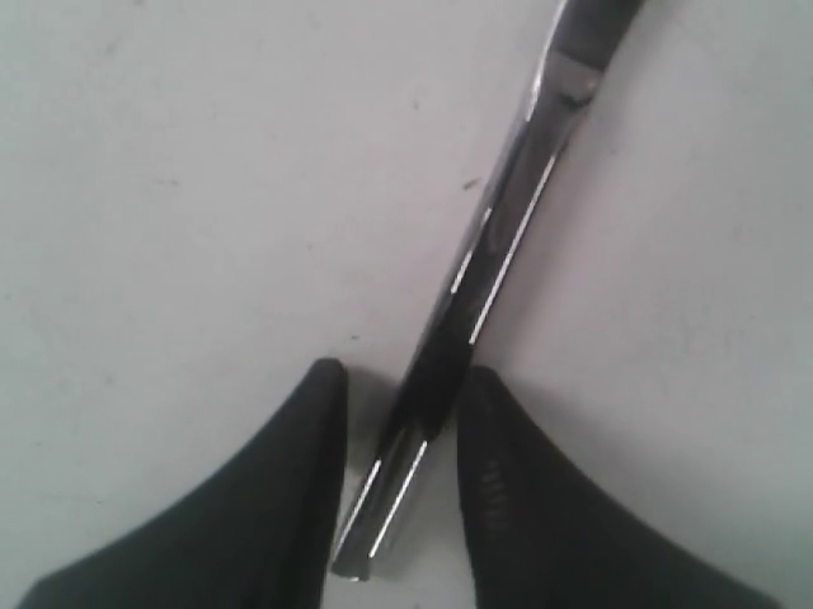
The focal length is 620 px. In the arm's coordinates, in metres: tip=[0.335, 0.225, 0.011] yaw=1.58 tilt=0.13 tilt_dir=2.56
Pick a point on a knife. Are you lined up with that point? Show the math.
Knife: at (588, 31)
Spot straight below the gripper: (400, 431)
Gap right in the picture ~ 0.032 m
Gap up in the picture ~ 0.076 m
Picture right, in the arm's axes = (cos(yaw), sin(yaw)) = (cos(1.58), sin(1.58)) = (-0.009, 1.000)
Picture up, in the arm's axes = (-sin(yaw), cos(yaw)) = (-1.000, -0.009)
Move = gap right * picture right + gap up * picture up = 0.032 * (-0.009, 1.000) + 0.076 * (-1.000, -0.009) = (-0.076, 0.031) m
Goal = tip + move = (0.335, 0.225) + (-0.076, 0.031) = (0.259, 0.256) m
Length of the move = sqrt((-0.076)**2 + 0.031**2) = 0.082 m
Lined up (within 0.02 m)? 0.082 >= 0.02, so no
